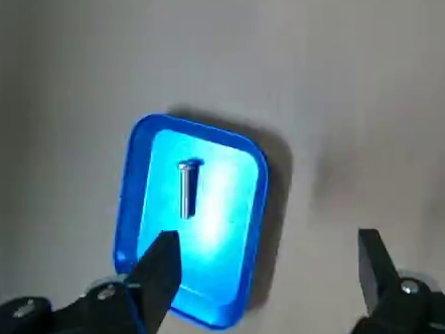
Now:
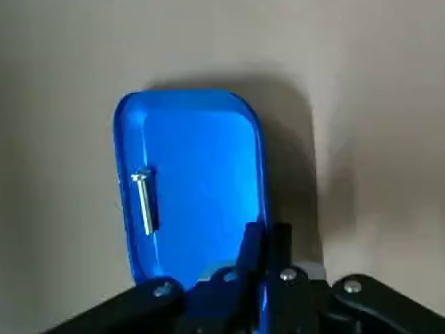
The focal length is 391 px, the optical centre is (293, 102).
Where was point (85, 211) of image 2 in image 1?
[74, 173]
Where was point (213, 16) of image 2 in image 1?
[226, 52]
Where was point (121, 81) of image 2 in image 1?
[137, 78]
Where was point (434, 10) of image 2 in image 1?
[387, 99]
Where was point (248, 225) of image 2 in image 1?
on the gripper
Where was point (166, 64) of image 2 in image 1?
[179, 76]
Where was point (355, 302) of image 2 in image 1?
on the gripper
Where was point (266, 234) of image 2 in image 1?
on the gripper
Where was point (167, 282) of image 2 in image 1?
on the gripper
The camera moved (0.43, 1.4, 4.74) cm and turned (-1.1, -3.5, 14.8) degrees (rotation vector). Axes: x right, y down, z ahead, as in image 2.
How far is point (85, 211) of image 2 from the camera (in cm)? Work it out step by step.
Same point in image 1: (74, 173)
Lens distortion: small
With the camera's turn undone = (74, 173) rotated by (1.1, 3.5, -14.8) degrees = (128, 212)
Disparity in x = 128 - 85 = 43 px
Pixels from centre = 128 - 293 = -165 px
Depth = (focal length × move right - pixels from centre × move ahead) / disparity = (391 × 0.43 - (-165) × 4.74) / 43 = (168.13 - (-782.1)) / 43 = 950.23 / 43 = 22.1 cm
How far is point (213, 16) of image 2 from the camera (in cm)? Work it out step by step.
Same point in image 1: (226, 52)
Lens distortion: small
With the camera's turn undone = (226, 52) rotated by (1.1, 3.5, -14.8) degrees = (239, 61)
Disparity in y = 61 - 16 = 45 px
Pixels from centre = 61 - 102 = -41 px
Depth = (focal length × move down - pixels from centre × move ahead) / disparity = (391 × 1.4 - (-41) × 4.74) / 45 = (547.4 - (-194.34)) / 45 = 741.74 / 45 = 16.5 cm
